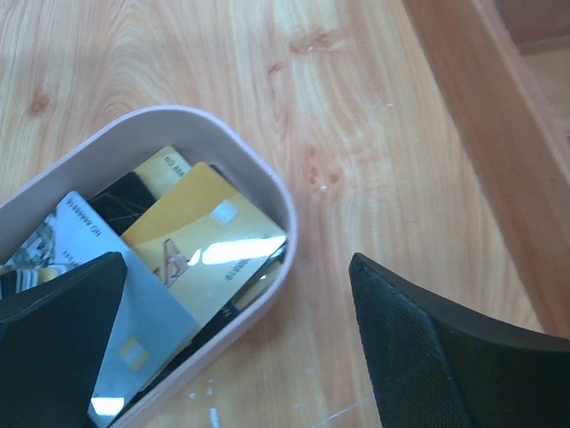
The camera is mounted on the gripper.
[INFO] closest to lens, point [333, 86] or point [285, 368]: Point [285, 368].
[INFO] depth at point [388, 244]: 189 millimeters.
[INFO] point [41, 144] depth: 203 millimeters.
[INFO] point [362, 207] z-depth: 196 millimeters.
